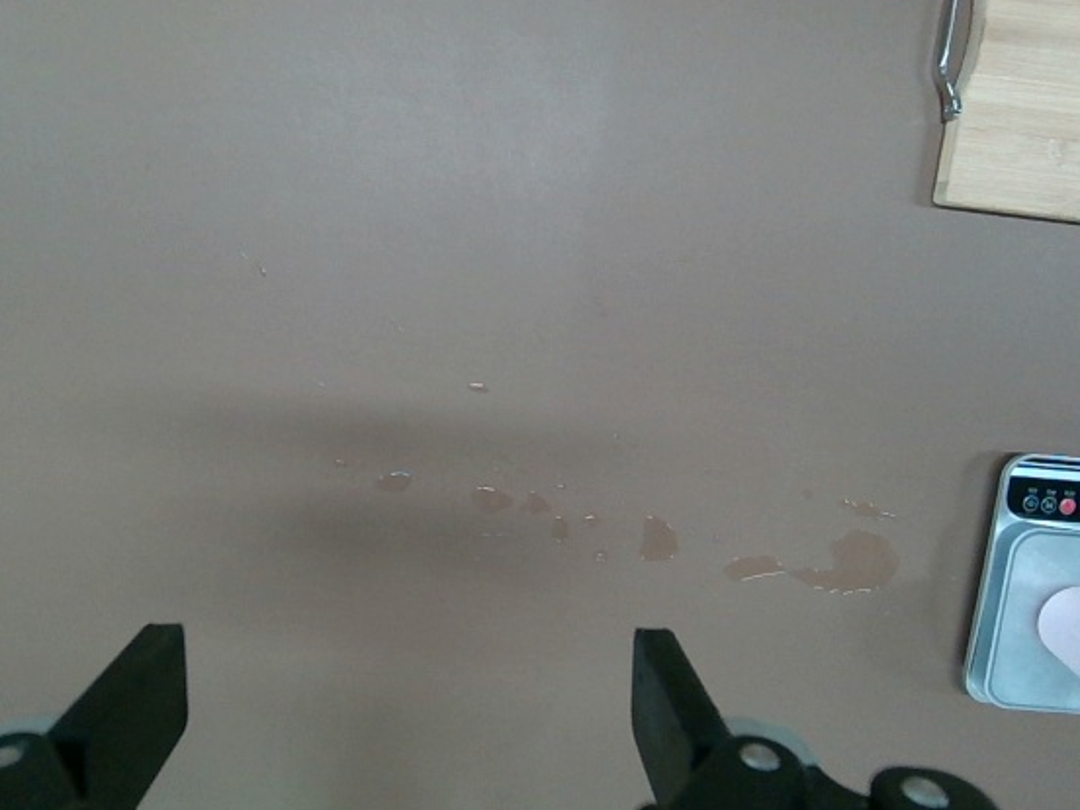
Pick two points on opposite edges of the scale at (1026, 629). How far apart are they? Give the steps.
Real span ≈ 19.3 cm
Opposite edges: (1023, 456), (1023, 707)
Apparent span = 707 - 456 = 251 px
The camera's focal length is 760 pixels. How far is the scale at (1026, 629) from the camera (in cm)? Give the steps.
Depth = focal length · real span / apparent span = 760 · 19.3 / 251 = 58.4 cm
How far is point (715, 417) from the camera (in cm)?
57.5
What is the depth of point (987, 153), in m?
0.545
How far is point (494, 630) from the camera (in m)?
0.596
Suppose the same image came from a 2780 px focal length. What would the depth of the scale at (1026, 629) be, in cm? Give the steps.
Depth = focal length · real span / apparent span = 2780 · 19.3 / 251 = 213.8 cm
